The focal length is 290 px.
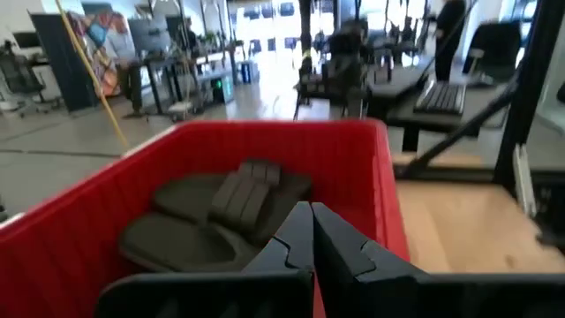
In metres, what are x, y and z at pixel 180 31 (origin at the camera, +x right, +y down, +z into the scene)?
(-1.769, -2.218, 4.819)

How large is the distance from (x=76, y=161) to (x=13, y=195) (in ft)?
2.37

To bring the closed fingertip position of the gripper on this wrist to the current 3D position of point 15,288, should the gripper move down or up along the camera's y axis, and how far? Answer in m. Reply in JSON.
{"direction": "down", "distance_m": 0.120}

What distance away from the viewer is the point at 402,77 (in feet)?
4.24

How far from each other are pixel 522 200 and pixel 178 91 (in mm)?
5136

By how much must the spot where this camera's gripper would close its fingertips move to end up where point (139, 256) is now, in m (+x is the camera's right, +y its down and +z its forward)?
(-0.213, 0.113, 0.288)

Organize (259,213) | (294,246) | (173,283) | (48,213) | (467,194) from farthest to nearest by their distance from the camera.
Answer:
(467,194) → (259,213) → (48,213) → (294,246) → (173,283)

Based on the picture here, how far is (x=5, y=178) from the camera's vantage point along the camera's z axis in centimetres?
296.1

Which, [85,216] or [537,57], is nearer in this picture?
[85,216]

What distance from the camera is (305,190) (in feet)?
1.77

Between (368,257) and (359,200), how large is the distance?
57.1cm

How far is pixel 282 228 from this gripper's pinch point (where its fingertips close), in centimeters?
3.0

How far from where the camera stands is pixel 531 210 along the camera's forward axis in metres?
0.59

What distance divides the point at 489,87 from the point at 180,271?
1.46 metres

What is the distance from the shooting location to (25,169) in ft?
10.41

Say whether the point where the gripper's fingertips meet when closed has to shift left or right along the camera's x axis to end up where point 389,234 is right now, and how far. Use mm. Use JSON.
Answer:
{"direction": "right", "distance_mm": 84}

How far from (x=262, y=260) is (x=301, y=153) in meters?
0.55

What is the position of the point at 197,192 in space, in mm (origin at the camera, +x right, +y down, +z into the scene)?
(-158, 54, 518)

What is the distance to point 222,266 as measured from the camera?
34.9 cm

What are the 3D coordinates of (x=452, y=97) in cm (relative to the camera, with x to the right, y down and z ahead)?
(64.9, -25.0, 109.9)

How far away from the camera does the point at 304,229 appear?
0.08 metres

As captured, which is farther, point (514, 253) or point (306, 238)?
point (514, 253)

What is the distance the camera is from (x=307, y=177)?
0.59 m

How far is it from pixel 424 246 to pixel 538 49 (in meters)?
0.46

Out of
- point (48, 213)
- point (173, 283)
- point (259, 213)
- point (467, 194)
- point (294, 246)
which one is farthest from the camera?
point (467, 194)

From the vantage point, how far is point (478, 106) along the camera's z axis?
1.04 metres

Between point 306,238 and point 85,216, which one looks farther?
point 85,216
